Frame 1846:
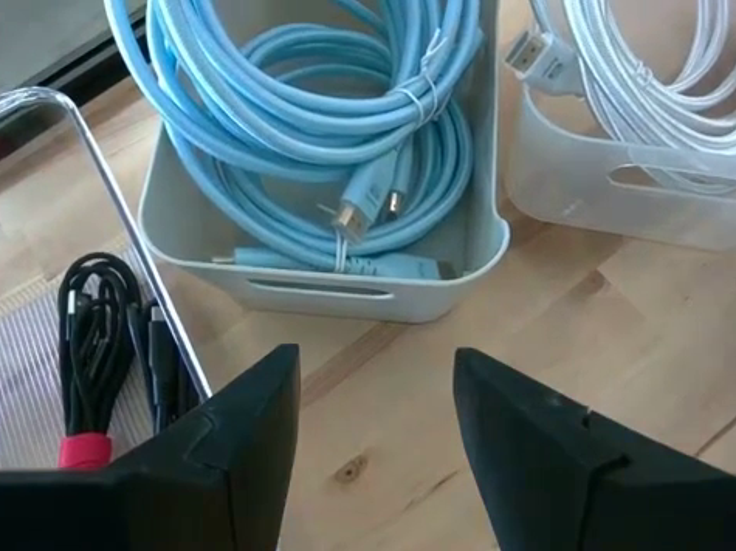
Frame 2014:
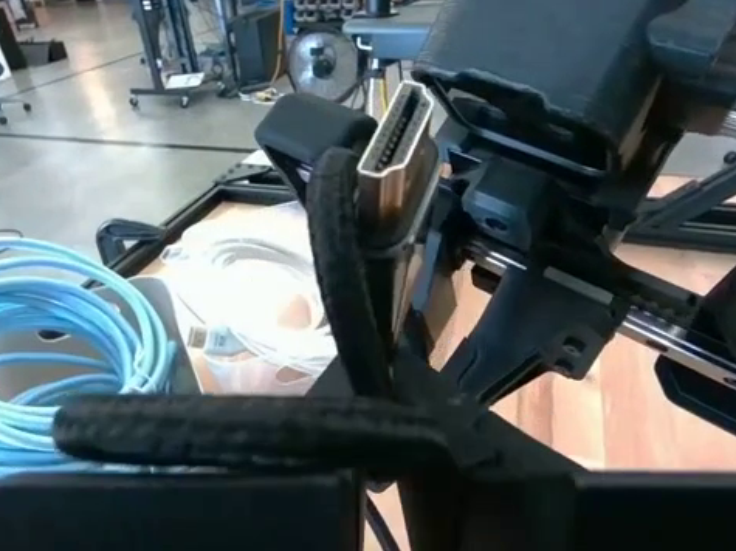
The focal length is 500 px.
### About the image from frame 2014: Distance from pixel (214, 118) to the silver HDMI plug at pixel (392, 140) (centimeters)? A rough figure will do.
431

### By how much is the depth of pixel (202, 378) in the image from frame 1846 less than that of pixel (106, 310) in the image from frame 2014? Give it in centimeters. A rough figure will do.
10

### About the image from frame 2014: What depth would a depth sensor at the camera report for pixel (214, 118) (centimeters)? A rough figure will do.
402

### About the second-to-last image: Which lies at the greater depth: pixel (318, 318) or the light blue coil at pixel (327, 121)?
pixel (318, 318)

